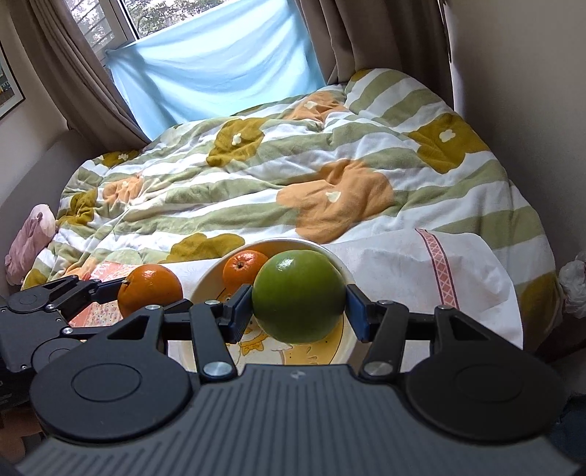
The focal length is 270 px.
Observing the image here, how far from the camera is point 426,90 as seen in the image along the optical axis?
771 mm

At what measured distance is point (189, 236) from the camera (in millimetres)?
735

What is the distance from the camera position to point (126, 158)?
133.0 cm

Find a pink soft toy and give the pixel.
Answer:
[29, 242]

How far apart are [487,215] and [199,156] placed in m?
0.960

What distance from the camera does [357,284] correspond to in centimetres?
29.2

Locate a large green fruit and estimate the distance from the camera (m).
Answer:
(299, 297), 0.117 m

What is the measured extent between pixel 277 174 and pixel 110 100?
123.9cm

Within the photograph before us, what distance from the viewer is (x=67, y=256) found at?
813mm

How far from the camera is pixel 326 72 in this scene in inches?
43.31

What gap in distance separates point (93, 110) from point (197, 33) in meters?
0.743

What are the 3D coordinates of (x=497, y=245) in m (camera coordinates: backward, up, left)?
(-0.408, -0.035, -0.375)

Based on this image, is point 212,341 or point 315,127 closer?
point 212,341

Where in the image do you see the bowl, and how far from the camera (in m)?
(205, 286), 0.314 m

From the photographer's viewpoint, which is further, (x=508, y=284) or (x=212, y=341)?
(x=508, y=284)

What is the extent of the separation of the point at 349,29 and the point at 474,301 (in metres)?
1.016

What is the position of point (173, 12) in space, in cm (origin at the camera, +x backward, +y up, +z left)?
(-100.4, 113.7, 65.6)

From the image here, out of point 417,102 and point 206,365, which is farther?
point 417,102

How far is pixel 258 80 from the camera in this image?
1291 mm

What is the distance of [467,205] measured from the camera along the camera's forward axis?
1.550ft
